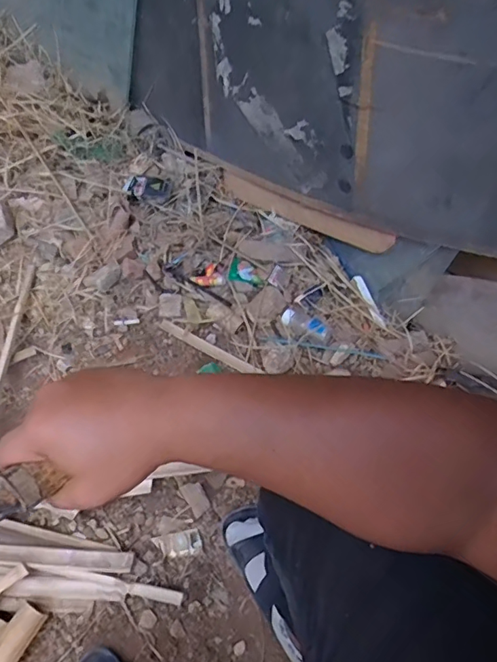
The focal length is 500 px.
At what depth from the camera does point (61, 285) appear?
1.067m

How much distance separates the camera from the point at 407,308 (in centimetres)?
92.6

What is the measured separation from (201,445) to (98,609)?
0.539 meters

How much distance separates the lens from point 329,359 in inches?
36.78

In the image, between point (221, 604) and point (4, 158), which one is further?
point (4, 158)

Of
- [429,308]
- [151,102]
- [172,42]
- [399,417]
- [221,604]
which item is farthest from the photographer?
[151,102]

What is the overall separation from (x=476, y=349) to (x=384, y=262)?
232mm

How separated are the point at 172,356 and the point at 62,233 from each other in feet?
1.353

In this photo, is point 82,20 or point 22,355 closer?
point 22,355

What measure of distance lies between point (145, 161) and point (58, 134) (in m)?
0.273

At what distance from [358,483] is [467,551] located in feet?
0.266

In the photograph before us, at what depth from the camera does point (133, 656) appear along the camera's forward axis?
0.692 metres

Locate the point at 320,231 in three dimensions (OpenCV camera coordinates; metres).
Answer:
(0.146, -0.202, 1.027)

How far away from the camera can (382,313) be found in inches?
37.72

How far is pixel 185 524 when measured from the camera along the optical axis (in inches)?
30.99

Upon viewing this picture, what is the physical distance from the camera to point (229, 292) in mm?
1022

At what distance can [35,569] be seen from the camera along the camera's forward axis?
72.9cm

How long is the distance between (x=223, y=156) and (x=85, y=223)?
34.8 cm

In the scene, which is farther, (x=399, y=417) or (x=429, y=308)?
(x=429, y=308)

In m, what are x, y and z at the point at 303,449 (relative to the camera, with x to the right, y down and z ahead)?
(0.034, 0.073, 0.311)

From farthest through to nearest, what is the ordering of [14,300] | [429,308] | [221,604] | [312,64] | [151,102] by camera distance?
[151,102] > [14,300] > [429,308] > [312,64] > [221,604]

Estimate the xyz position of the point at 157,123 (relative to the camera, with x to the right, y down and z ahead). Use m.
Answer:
(-0.228, -0.518, 1.259)

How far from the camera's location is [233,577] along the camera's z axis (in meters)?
0.748
